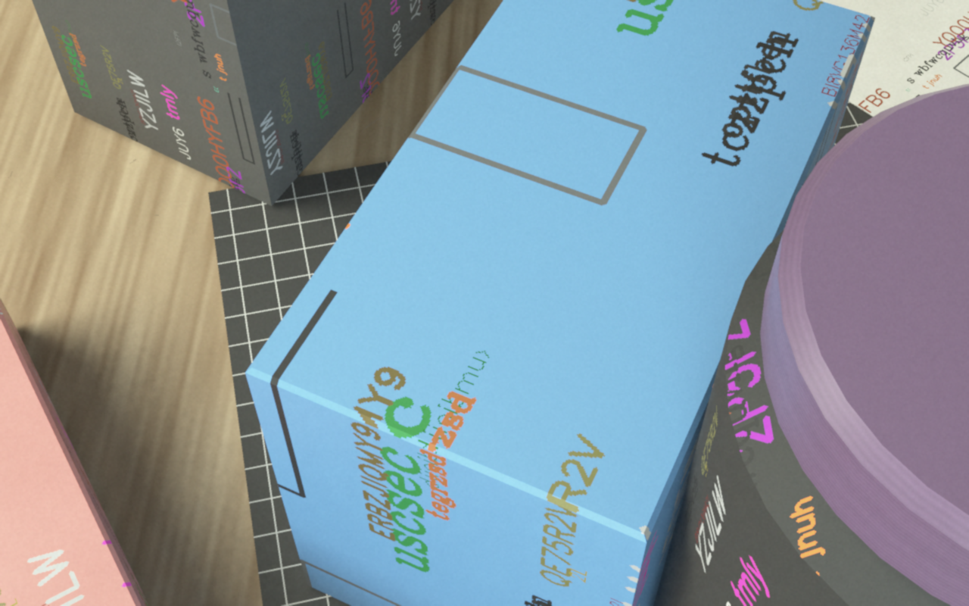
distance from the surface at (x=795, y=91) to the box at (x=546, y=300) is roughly 6.3 centimetres
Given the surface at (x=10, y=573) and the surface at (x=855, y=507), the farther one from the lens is the surface at (x=10, y=573).
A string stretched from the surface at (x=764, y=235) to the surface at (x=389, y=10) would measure 15.2 centimetres.
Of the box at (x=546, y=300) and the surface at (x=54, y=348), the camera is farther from the surface at (x=54, y=348).
